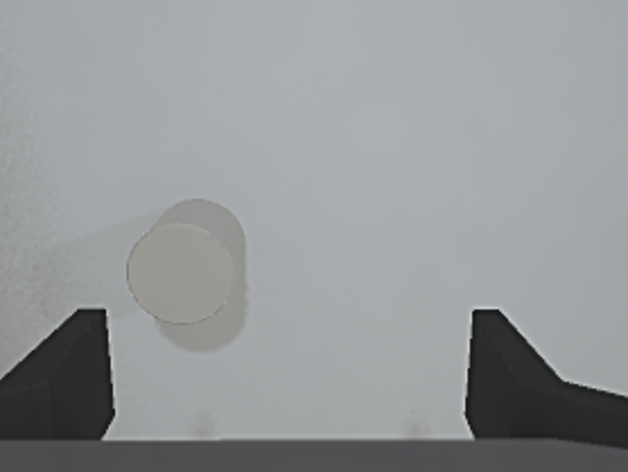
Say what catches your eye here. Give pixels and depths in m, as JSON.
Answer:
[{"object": "cylinder", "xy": [186, 263], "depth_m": 0.174}]

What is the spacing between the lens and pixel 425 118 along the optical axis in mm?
193

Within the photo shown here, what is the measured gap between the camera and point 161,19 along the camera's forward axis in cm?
18.3

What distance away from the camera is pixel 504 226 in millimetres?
204

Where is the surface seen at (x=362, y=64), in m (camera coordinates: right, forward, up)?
(0.016, 0.188, 0.056)

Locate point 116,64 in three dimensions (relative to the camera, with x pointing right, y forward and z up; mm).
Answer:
(-63, 187, 55)

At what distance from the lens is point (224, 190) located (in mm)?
200

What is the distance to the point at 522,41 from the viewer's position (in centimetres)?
18.6

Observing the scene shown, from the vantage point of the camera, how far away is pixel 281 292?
0.211 meters

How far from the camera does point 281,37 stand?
18.5cm

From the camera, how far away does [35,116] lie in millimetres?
192
